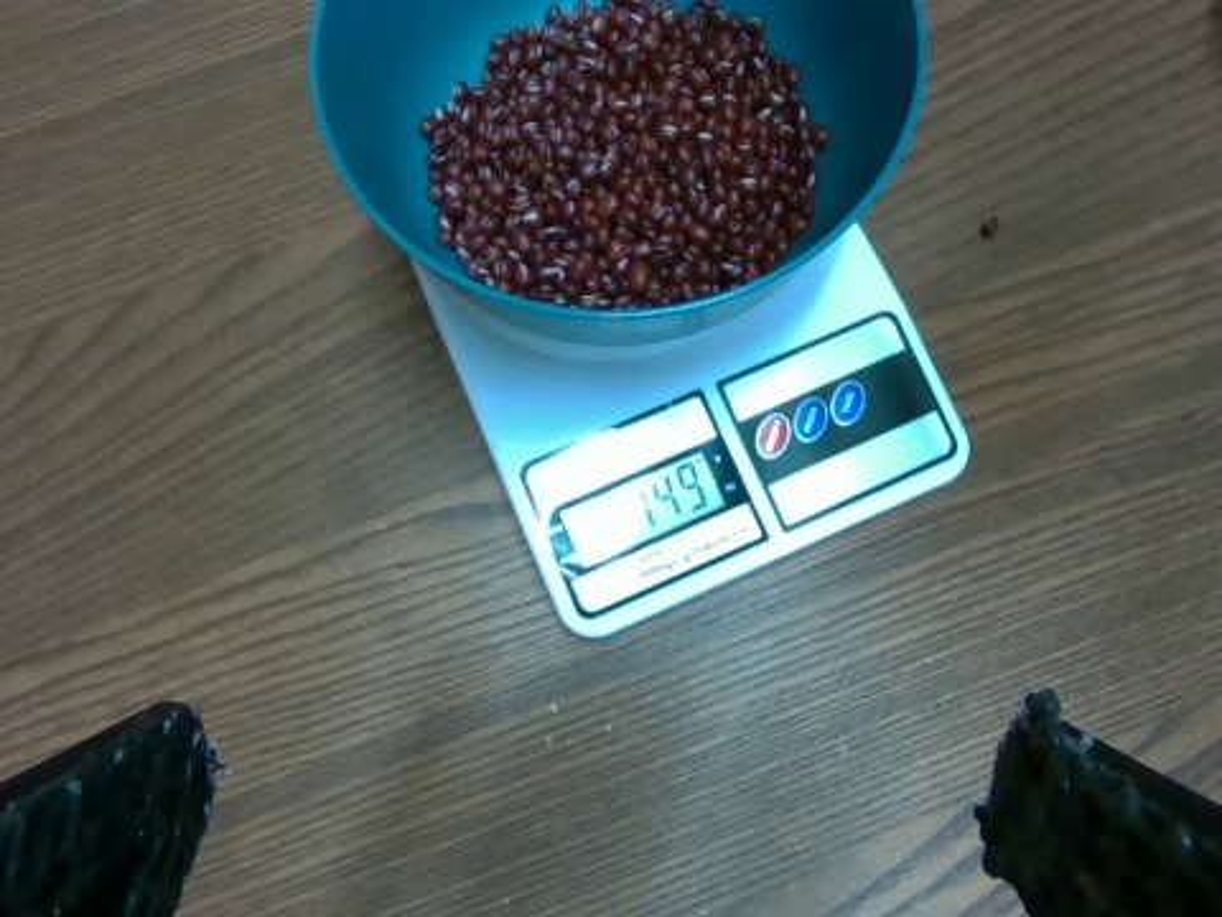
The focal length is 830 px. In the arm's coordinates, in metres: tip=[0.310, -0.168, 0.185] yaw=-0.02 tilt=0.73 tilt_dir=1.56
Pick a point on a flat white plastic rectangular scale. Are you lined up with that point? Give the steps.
Flat white plastic rectangular scale: at (739, 472)
Where the gripper would land if lowered vertically: (617, 713)
Error right in the picture ≈ 0.040 m
Error up in the picture ≈ 0.079 m
Picture right, in the arm's axes = (cos(yaw), sin(yaw)) = (cos(-0.02), sin(-0.02)) = (1.000, -0.020)
Picture up, in the arm's axes = (-sin(yaw), cos(yaw)) = (0.020, 1.000)
Move = error right × picture right + error up × picture up = 0.040 × (1.000, -0.020) + 0.079 × (0.020, 1.000) = (0.042, 0.078) m
Target = tip + move = (0.310, -0.168) + (0.042, 0.078) = (0.352, -0.090) m
Length of the move = √(0.042² + 0.078²) = 0.089 m
Lined up (within 0.02 m)? 0.089 ≥ 0.02, so no
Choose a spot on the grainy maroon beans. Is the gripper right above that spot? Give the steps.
Grainy maroon beans: at (625, 141)
Where the gripper would land if lowered vertically: (617, 713)
Error right in the picture ≈ 0.001 m
Error up in the picture ≈ 0.177 m
Picture right, in the arm's axes = (cos(yaw), sin(yaw)) = (cos(-0.02), sin(-0.02)) = (1.000, -0.020)
Picture up, in the arm's axes = (-sin(yaw), cos(yaw)) = (0.020, 1.000)
Move = error right × picture right + error up × picture up = 0.001 × (1.000, -0.020) + 0.177 × (0.020, 1.000) = (0.005, 0.177) m
Target = tip + move = (0.310, -0.168) + (0.005, 0.177) = (0.315, 0.009) m
Length of the move = √(0.005² + 0.177²) = 0.177 m
Lined up (within 0.02 m)? 0.177 ≥ 0.02, so no
